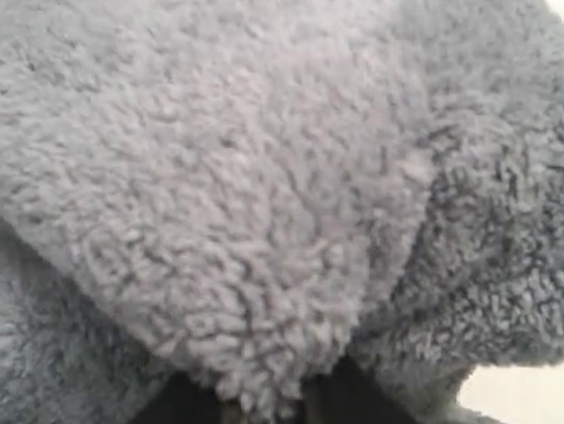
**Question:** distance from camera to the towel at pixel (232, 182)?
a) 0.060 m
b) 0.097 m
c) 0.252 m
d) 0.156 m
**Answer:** b)

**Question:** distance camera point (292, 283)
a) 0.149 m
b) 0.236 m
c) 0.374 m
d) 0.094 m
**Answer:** d)

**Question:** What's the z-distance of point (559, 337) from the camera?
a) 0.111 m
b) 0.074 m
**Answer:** a)

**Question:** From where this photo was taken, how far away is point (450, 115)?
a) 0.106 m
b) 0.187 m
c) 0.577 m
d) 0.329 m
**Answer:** a)

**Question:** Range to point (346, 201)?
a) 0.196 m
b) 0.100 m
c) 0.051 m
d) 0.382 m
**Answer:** b)

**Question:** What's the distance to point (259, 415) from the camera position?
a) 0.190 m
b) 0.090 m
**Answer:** b)

